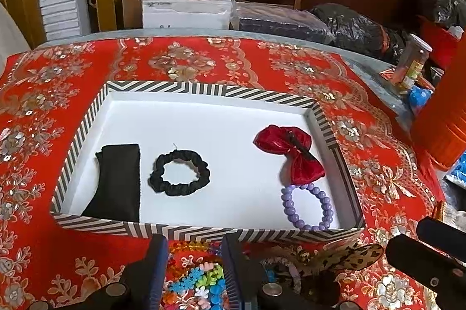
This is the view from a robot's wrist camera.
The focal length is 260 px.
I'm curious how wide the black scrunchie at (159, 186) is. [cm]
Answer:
6.5 centimeters
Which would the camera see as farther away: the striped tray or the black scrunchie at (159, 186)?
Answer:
the black scrunchie
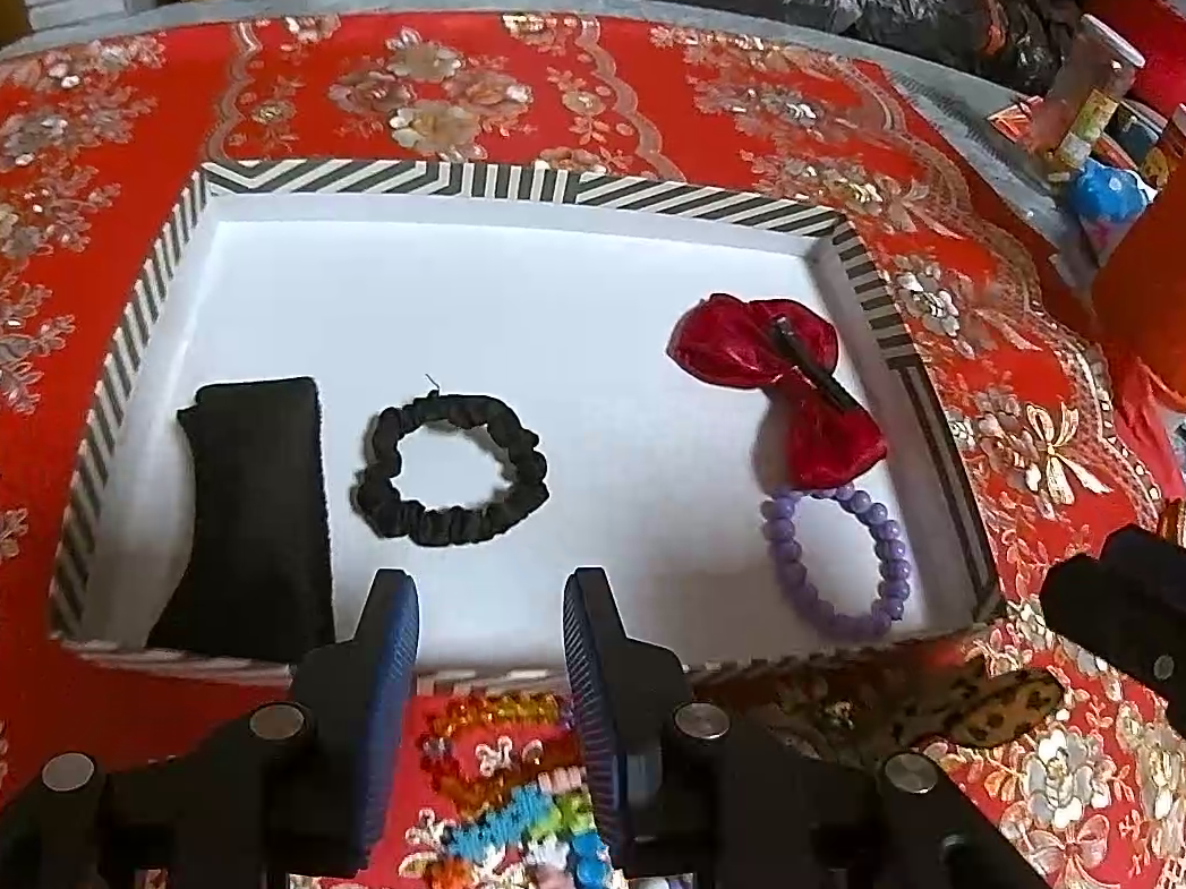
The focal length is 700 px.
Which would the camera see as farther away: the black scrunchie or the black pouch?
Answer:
the black scrunchie
